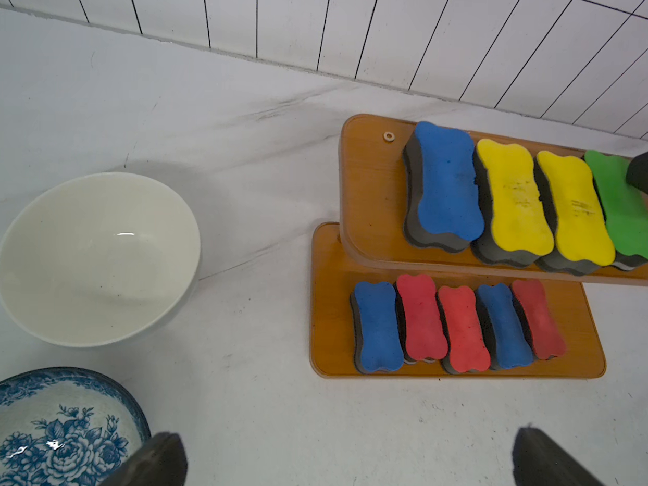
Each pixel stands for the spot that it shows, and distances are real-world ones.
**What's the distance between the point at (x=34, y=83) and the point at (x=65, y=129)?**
2.5 inches

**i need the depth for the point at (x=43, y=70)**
14.3 inches

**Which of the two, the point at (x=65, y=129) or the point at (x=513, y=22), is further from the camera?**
the point at (x=513, y=22)

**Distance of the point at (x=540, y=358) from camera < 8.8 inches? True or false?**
false

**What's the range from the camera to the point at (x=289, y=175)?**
14.4 inches

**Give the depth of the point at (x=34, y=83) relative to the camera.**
14.0 inches

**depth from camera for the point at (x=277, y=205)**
13.7 inches

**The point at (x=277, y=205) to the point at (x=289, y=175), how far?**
1.4 inches

